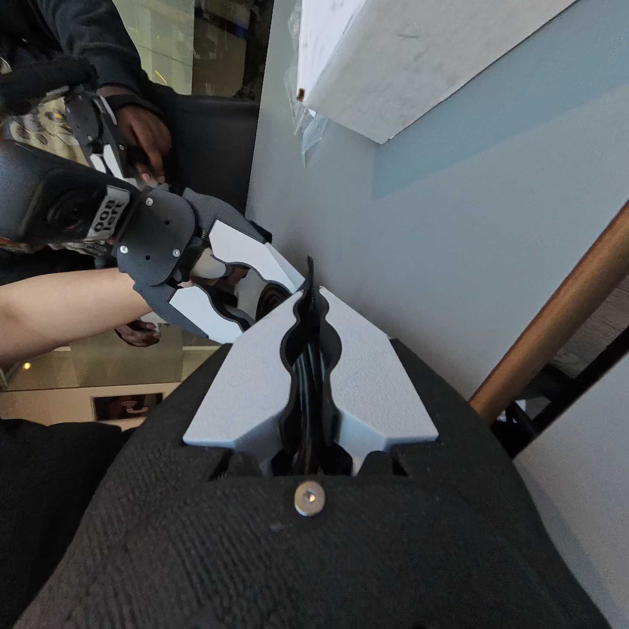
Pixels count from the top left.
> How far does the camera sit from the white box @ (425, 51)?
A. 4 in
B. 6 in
A. 4 in
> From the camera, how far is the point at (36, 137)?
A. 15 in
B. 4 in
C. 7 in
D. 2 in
A. 15 in
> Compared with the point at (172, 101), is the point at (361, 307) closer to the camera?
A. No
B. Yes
B. Yes
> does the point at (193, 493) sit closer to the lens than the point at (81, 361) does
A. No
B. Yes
B. Yes
